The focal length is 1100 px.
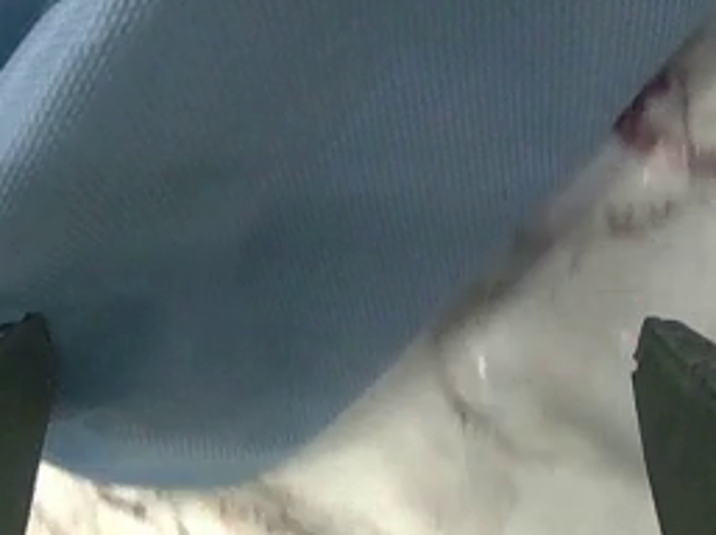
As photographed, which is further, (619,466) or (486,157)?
(619,466)

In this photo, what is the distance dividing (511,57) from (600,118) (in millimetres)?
20

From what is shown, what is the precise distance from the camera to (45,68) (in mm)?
117

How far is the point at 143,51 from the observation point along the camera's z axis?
4.51 inches

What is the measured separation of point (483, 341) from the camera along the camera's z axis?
0.189m

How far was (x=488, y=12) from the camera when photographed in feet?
0.421

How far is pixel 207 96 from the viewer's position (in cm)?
12.3

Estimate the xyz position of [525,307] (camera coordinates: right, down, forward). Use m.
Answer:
(0.028, 0.007, 0.183)

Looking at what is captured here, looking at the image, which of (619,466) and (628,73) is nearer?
(628,73)

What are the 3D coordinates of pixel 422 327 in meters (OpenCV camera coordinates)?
(0.010, 0.009, 0.177)

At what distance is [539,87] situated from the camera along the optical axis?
140 millimetres

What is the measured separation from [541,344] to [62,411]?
0.254ft

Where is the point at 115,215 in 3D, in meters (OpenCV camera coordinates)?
(-0.030, -0.006, 0.135)

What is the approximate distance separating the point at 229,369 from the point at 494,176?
0.053m

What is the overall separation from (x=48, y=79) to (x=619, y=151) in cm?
8.8

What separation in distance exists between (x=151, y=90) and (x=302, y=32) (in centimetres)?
1.8

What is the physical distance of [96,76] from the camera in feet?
0.380

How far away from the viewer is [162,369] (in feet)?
0.558

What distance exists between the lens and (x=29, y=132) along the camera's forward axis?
0.398ft

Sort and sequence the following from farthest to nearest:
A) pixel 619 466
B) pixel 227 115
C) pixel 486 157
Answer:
pixel 619 466, pixel 486 157, pixel 227 115

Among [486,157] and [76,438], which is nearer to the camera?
[486,157]

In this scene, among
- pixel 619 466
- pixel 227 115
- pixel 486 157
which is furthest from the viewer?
pixel 619 466

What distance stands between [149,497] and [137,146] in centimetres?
14.7
